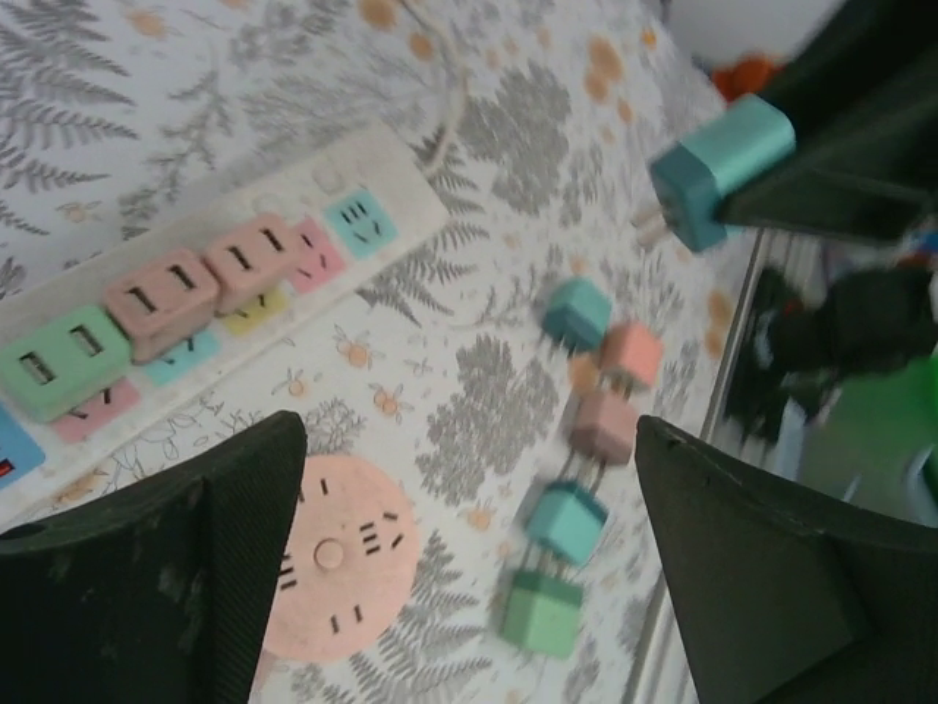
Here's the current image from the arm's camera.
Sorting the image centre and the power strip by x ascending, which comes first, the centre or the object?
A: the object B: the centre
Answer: A: the object
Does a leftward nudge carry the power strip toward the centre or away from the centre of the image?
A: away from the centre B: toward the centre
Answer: A: away from the centre
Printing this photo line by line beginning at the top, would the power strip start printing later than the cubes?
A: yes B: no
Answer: B: no
